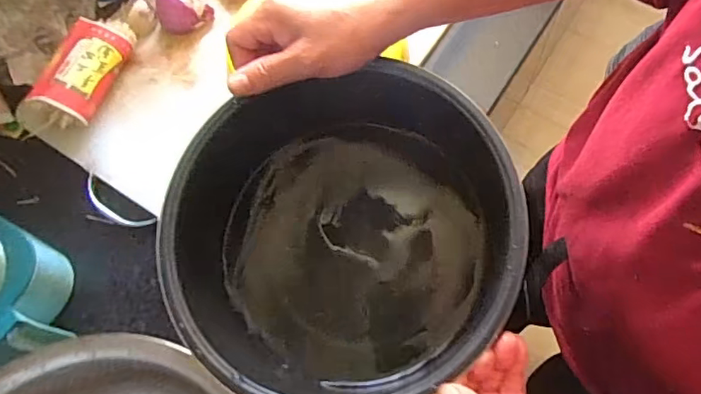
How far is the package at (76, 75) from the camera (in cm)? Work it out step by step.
Opposite edges: (114, 22), (38, 133)
Real size ~ 14.6 cm
Size in pixels = sqrt((114 - 38)**2 + (133 - 22)**2) = 135 px
Focal length ~ 540 px
Depth = focal length * real size / size in pixels = 540 * 14.6 / 135 = 58.4 cm
